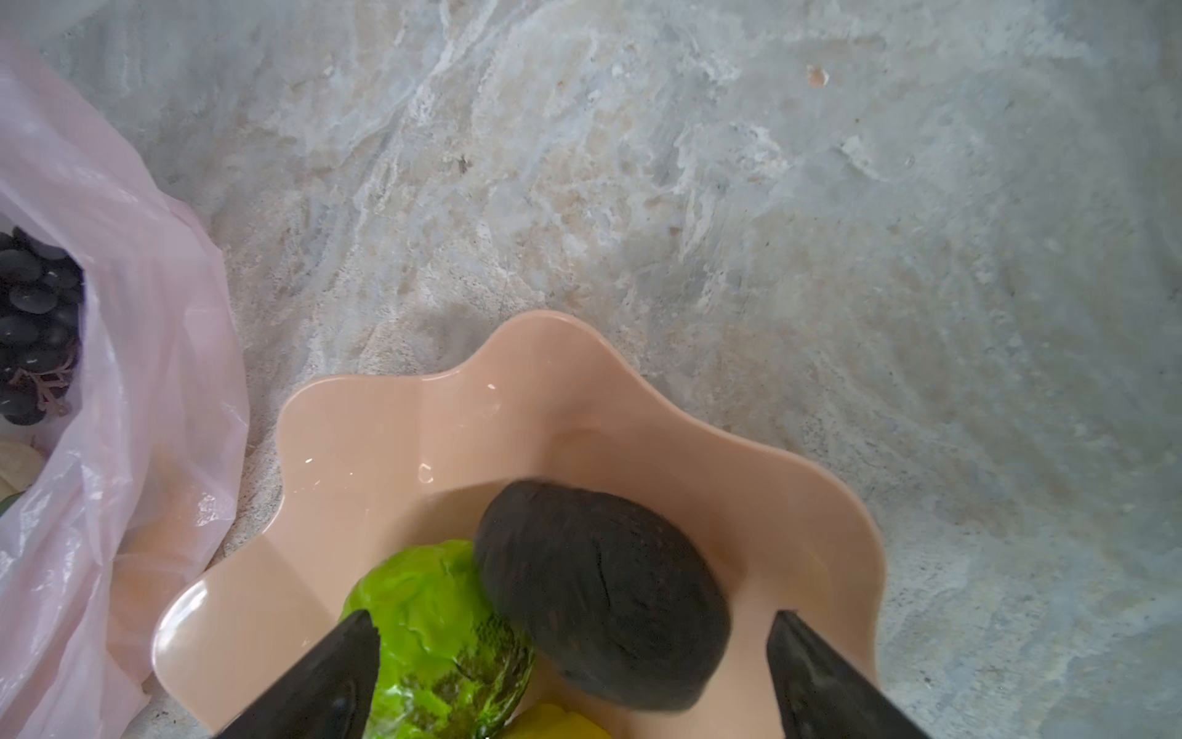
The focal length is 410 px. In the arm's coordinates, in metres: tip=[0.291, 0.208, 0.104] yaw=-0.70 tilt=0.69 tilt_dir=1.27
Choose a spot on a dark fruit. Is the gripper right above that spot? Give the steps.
Dark fruit: at (602, 594)
Where the gripper would land: (603, 587)
Offset right in the picture ≈ -0.001 m
Offset up in the picture ≈ -0.002 m
Picture right, in the arm's axes = (cos(yaw), sin(yaw)) = (cos(-0.70), sin(-0.70)) = (0.765, -0.644)
Picture up, in the arm's axes = (-sin(yaw), cos(yaw)) = (0.644, 0.765)
Move = offset right × picture right + offset up × picture up = -0.001 × (0.765, -0.644) + (-0.002) × (0.644, 0.765) = (-0.002, -0.001) m
New position = tip + move = (0.291, 0.208) + (-0.002, -0.001) = (0.289, 0.207) m
Length of the move = √((-0.002)² + (-0.001)²) = 0.002 m
Lined up (within 0.02 m)? 0.002 < 0.02, so yes
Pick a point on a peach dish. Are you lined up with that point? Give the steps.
Peach dish: at (396, 459)
Where the gripper would land: (603, 587)
Offset right in the picture ≈ -0.093 m
Offset up in the picture ≈ 0.038 m
Picture right, in the arm's axes = (cos(yaw), sin(yaw)) = (cos(-0.70), sin(-0.70)) = (0.765, -0.644)
Picture up, in the arm's axes = (-sin(yaw), cos(yaw)) = (0.644, 0.765)
Move = offset right × picture right + offset up × picture up = -0.093 × (0.765, -0.644) + 0.038 × (0.644, 0.765) = (-0.047, 0.089) m
New position = tip + move = (0.291, 0.208) + (-0.047, 0.089) = (0.244, 0.297) m
Length of the move = √((-0.047)² + 0.089²) = 0.101 m
Lined up (within 0.02 m)? 0.101 ≥ 0.02, so no
